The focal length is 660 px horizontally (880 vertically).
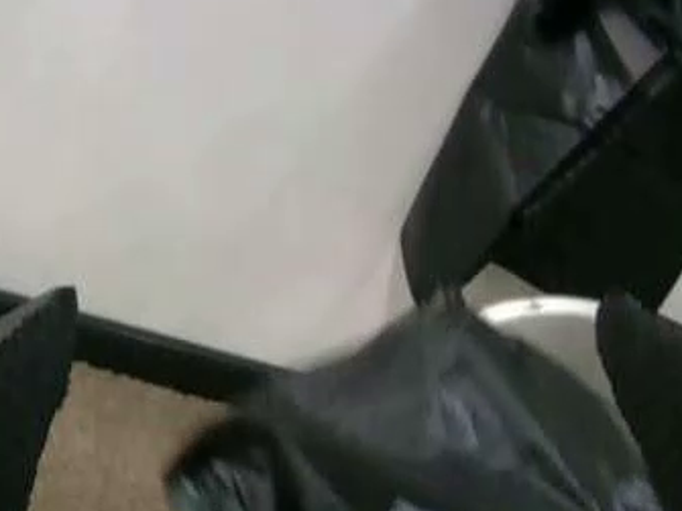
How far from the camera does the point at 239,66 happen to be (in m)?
0.540

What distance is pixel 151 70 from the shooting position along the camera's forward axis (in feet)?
1.761

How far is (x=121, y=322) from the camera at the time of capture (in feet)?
2.142

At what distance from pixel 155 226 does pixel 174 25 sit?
0.148m

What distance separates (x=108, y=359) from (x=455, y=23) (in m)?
0.416

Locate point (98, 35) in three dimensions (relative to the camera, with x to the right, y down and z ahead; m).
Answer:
(-0.195, -0.132, 0.522)

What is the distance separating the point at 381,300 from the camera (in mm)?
652

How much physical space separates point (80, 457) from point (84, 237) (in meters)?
0.158

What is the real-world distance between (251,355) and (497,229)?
0.285m

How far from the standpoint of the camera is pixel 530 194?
0.494m

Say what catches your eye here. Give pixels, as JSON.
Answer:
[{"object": "bag", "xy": [446, 452]}]

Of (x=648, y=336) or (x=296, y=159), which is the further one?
(x=296, y=159)

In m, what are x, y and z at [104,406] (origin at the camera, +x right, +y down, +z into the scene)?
(-0.241, 0.116, 0.645)

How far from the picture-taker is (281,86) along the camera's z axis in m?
0.549

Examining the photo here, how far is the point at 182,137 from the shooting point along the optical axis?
1.849ft

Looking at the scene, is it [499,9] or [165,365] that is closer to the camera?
[499,9]

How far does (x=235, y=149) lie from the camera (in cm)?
57.2
